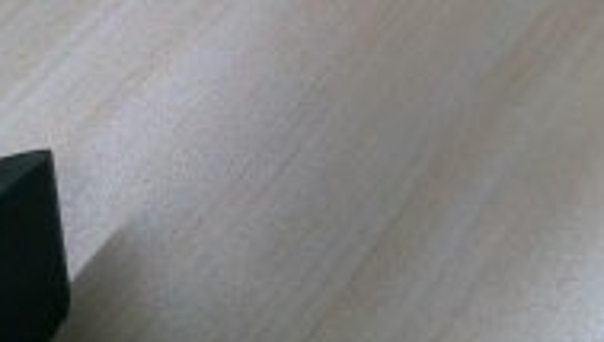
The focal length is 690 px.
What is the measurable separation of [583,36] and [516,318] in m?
0.049

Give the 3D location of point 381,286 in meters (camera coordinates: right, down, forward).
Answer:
(0.011, 0.016, 0.097)

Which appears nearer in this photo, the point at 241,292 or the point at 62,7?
the point at 241,292

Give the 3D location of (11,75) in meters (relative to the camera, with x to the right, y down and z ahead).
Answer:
(-0.047, -0.016, 0.114)

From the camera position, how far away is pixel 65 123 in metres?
0.110

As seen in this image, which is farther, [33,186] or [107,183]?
[107,183]

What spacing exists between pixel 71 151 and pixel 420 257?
0.055 m

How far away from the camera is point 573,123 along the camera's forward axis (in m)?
0.106

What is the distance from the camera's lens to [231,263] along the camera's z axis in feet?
0.327

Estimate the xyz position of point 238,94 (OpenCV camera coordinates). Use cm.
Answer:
(-1.0, -1.2, 11.1)

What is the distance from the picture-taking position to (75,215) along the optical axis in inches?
4.08

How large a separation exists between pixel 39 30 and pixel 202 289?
2.11 inches

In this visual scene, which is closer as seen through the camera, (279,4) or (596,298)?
(596,298)

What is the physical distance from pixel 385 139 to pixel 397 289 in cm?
2.3

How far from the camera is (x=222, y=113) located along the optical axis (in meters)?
0.109

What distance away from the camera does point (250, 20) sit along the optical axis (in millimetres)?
116

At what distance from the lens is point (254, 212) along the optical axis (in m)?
0.103

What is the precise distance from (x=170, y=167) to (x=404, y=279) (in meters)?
0.038

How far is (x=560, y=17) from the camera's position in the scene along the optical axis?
114 millimetres

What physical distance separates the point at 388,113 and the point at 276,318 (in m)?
0.036

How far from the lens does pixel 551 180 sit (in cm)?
10.3
